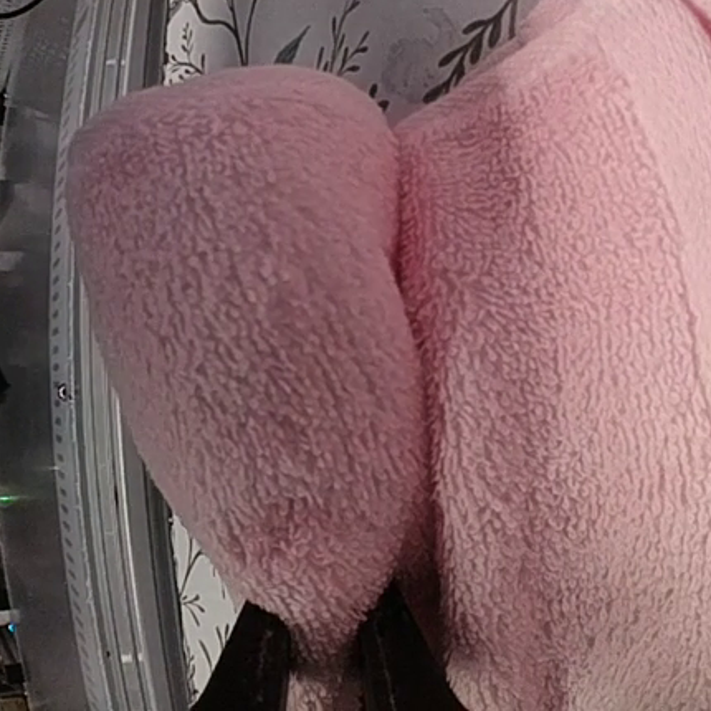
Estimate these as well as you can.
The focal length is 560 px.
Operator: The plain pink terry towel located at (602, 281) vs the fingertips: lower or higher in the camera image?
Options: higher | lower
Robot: higher
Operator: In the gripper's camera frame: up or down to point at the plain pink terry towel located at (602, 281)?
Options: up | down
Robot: up
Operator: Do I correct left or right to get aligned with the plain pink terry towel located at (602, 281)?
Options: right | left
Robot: right
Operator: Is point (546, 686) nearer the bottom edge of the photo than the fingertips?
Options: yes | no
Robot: yes
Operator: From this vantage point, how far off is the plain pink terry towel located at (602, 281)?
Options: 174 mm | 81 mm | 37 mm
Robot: 81 mm
